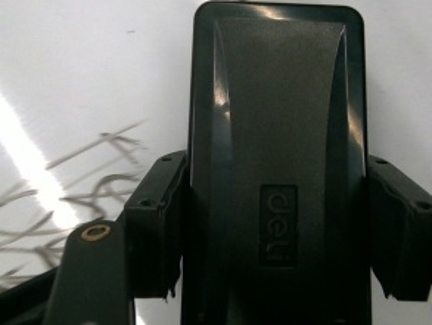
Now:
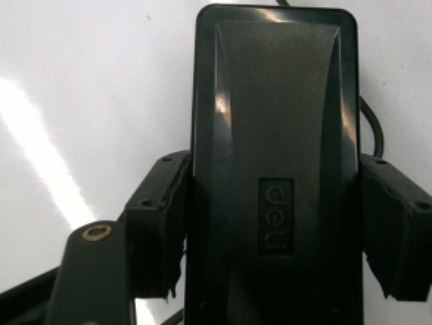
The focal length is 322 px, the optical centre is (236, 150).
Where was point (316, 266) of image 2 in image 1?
moved
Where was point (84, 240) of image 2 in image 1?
on the gripper
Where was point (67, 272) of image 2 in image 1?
on the gripper
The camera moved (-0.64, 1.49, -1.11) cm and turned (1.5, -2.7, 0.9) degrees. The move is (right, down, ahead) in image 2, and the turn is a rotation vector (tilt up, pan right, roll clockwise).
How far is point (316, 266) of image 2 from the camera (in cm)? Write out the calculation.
Same point in image 1: it moved, so can't triangulate
Depth ≈ 7.4 cm
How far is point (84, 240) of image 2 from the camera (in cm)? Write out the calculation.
Same point in image 1: it moves with the camera, so can't triangulate
Depth ≈ 5.9 cm
